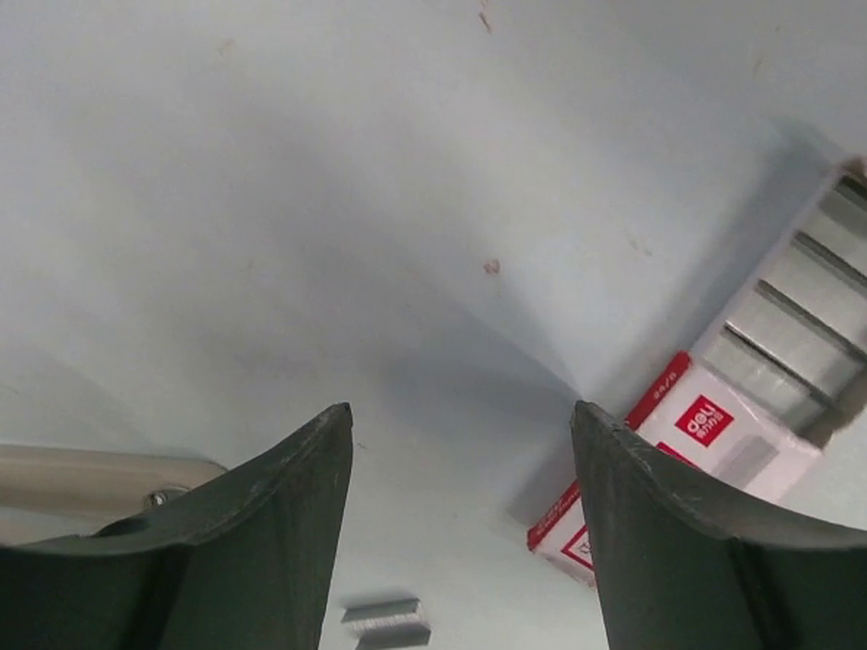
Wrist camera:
> how much distance between gripper fingers and the pale bar at (x=73, y=472)
(Unit: centimeters) Format: JSON
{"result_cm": 13.3}
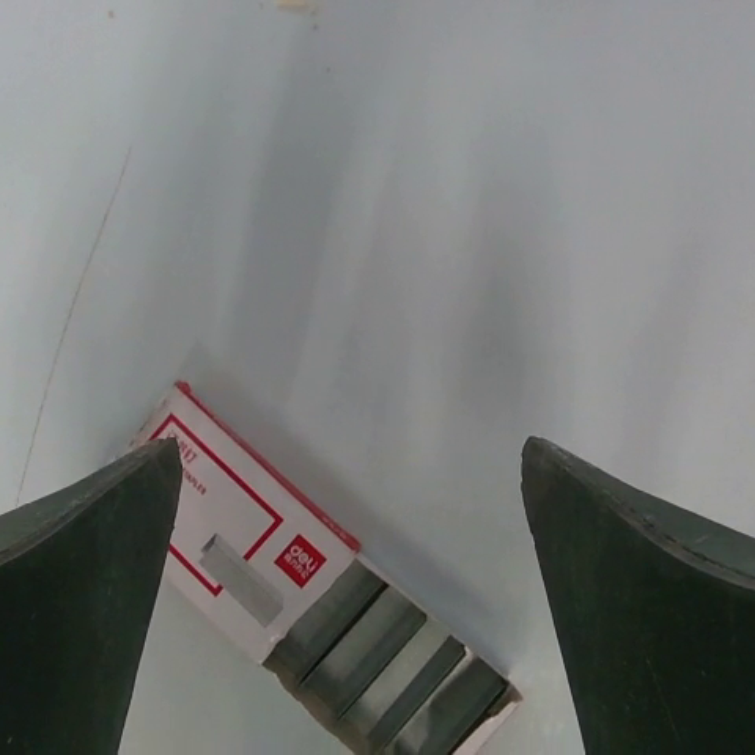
> how much distance between gripper fingers and the staple box at (x=315, y=582)
(Unit: centimeters) Format: JSON
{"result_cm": 3.9}
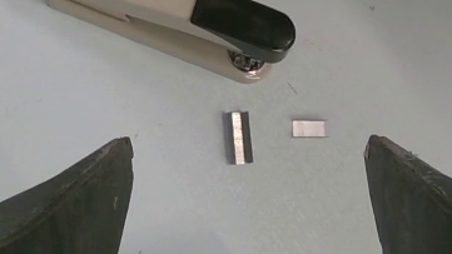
> how much distance between gripper fingers and the shut stapler at (x=168, y=19)
(Unit: centimeters) Format: JSON
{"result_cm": 15.9}
